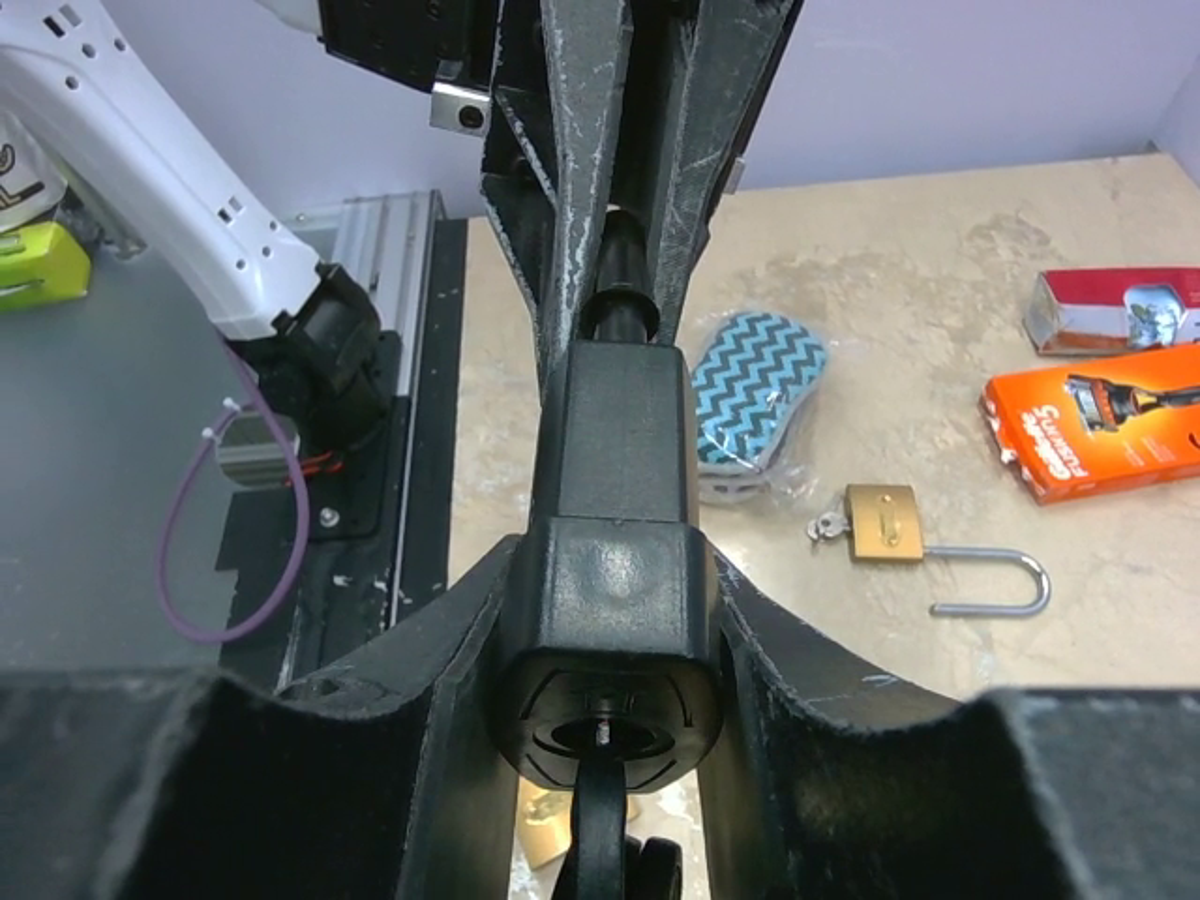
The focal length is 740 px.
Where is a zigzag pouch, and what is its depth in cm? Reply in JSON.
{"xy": [760, 385], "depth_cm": 52.0}
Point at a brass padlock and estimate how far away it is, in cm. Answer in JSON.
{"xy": [885, 524], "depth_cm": 50.2}
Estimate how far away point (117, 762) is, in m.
0.032
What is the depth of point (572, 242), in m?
0.126
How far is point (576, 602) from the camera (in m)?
0.082
